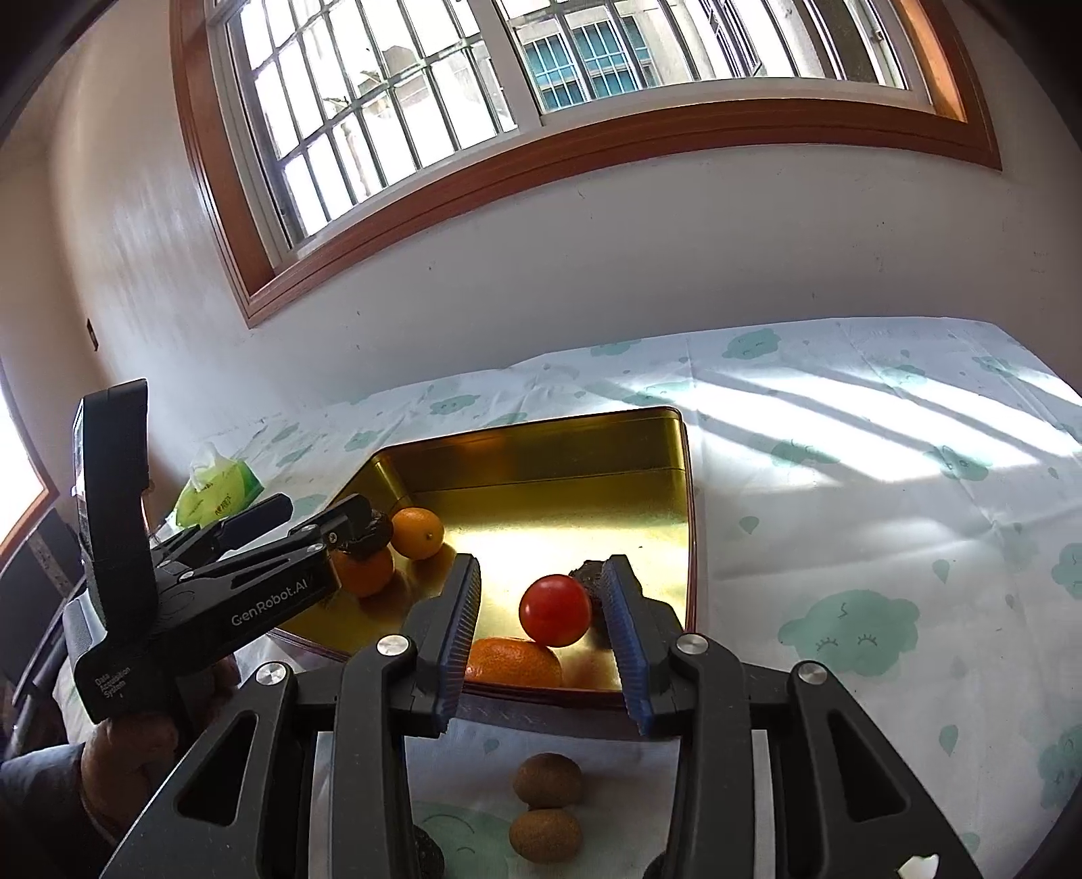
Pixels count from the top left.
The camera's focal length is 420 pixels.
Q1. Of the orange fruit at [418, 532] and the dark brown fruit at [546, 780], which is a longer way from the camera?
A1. the orange fruit

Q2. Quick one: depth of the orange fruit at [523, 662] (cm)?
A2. 14.6 centimetres

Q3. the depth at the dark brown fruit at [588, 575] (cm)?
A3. 18.7 centimetres

